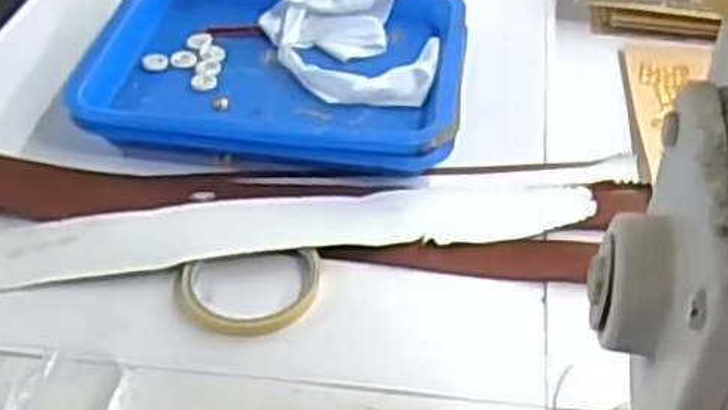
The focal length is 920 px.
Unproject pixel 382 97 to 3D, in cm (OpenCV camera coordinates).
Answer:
(1.6, -8.4, 71.6)

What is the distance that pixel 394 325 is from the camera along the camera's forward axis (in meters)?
0.60

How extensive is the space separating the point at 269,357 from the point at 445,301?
0.12 meters

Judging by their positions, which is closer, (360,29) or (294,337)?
(294,337)

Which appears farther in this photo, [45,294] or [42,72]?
[42,72]

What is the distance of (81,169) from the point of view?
0.69m

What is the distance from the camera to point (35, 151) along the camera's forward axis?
0.70 m

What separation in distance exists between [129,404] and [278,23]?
0.36 metres

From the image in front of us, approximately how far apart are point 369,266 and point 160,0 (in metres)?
0.32

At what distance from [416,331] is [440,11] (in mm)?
317

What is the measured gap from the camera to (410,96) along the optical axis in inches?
28.13

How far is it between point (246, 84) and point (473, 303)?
10.42 inches

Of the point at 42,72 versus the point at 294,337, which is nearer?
the point at 294,337

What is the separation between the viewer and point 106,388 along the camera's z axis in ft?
1.83

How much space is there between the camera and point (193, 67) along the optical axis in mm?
753

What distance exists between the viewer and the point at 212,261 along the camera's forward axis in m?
0.63

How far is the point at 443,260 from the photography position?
0.63 m

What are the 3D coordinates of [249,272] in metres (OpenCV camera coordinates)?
(-0.073, 0.044, 0.623)

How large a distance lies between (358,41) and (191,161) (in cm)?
17.8

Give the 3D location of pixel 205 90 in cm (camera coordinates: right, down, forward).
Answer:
(-12.1, -9.0, 73.5)

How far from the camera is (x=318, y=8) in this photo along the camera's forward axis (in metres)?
0.78
